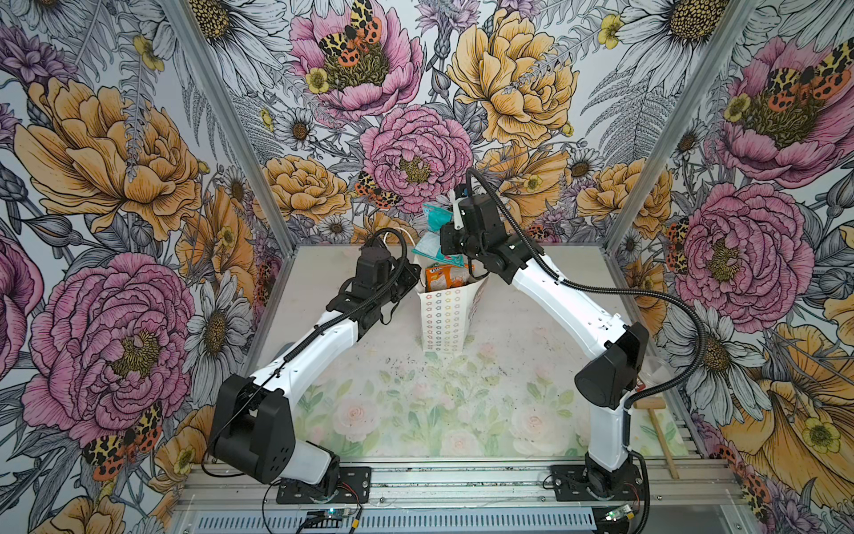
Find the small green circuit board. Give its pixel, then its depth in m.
(332, 518), 0.727 m
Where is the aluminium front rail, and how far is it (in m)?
(384, 499), 0.748 m
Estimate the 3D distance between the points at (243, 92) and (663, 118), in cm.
111.6
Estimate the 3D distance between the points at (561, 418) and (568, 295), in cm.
47.3
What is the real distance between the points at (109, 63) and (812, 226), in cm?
127.4
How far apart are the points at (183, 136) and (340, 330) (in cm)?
60.9
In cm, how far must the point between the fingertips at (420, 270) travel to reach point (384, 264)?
20.7
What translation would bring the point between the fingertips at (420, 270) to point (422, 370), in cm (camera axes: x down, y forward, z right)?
27.5, 9.4, 0.0
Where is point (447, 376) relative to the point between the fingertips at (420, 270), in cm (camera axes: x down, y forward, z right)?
28.8, 8.3, 7.0
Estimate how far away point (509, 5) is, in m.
0.742
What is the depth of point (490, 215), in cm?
59.7
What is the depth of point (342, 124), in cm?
93.7
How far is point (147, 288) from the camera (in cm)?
66.0
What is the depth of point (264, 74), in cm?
83.8
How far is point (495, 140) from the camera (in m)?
0.971
